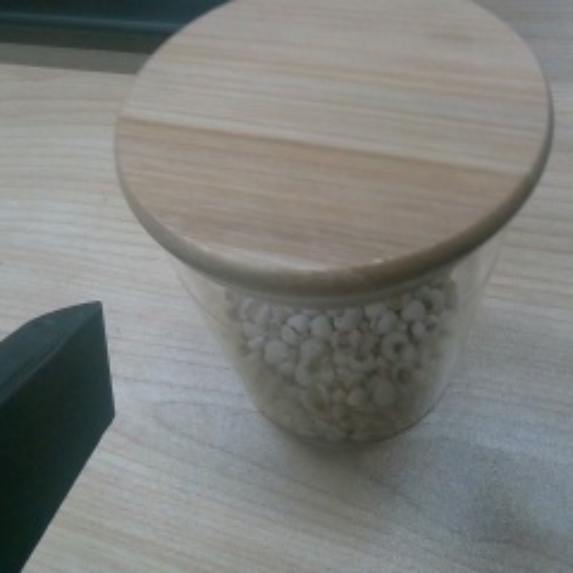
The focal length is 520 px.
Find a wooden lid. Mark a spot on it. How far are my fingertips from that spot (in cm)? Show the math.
Where the fingertips would meet: pixel (343, 316), depth: about 11.2 cm
Wooden lid: pixel (335, 125), depth: about 7.5 cm
Forward = object depth - fingertip depth = 7.5 - 11.2 = -3.7 cm
Right of the fingertips: about -0.4 cm
Down from the fingertips: about -3.0 cm
Distance = sqrt(forward^2 + right^2 + down^2) = sqrt((-3.7)^2 + (-0.4)^2 + (-3.0)^2) = 4.8 cm
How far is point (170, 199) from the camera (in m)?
0.071
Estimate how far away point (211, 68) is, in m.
0.085
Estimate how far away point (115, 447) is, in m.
0.141
